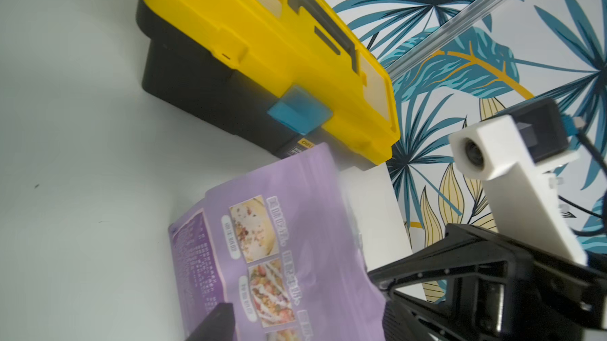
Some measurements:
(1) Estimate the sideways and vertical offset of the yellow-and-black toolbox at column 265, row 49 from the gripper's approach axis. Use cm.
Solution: 4.3 centimeters to the left, then 9.6 centimeters up
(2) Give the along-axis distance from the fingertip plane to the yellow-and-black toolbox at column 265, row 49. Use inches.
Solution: roughly 7.8 inches
